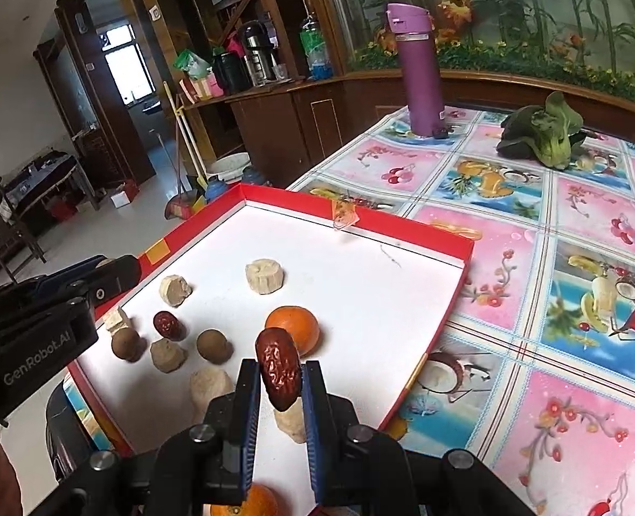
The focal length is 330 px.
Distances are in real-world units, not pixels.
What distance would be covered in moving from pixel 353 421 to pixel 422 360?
9.0 centimetres

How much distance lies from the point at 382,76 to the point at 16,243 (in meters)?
3.61

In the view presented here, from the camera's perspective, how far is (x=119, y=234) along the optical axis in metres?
2.21

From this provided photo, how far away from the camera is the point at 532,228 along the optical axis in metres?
0.26

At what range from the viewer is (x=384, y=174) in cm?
39.7

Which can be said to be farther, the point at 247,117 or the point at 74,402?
the point at 247,117

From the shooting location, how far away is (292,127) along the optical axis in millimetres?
1423

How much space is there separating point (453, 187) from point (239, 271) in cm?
24.5

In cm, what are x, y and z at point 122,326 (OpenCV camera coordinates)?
(-15.4, 5.3, 22.6)

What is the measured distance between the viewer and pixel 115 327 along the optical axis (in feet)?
0.73

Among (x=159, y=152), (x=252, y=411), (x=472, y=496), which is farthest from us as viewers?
(x=159, y=152)

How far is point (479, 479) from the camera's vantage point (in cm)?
5.5

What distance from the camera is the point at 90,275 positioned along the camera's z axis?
0.13 metres

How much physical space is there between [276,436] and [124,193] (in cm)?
317.4

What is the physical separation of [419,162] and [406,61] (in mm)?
169

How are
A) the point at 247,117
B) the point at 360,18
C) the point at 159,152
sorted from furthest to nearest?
the point at 159,152 → the point at 247,117 → the point at 360,18

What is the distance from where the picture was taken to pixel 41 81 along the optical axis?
2827mm

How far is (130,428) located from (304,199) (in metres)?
0.24

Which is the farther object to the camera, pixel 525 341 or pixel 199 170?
pixel 199 170

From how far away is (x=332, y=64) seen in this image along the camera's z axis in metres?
1.27

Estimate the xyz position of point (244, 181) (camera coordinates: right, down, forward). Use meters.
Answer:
(-0.350, -0.378, 1.581)

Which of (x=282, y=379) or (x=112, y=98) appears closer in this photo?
(x=282, y=379)

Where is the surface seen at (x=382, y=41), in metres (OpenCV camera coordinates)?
(0.294, -0.899, 1.149)
